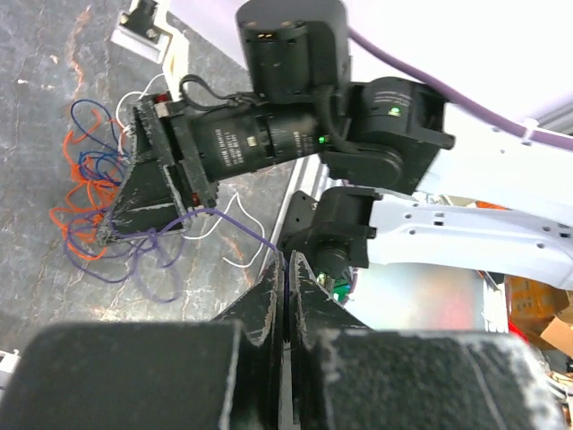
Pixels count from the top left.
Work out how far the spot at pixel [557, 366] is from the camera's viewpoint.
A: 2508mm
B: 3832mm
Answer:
A
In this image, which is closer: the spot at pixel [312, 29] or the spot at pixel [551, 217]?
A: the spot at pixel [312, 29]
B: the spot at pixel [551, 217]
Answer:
A
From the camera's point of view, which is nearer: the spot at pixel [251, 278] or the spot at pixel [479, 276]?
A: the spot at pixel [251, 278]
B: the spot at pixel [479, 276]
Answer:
A
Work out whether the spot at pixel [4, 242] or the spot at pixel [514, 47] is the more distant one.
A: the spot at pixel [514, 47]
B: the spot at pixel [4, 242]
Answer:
A
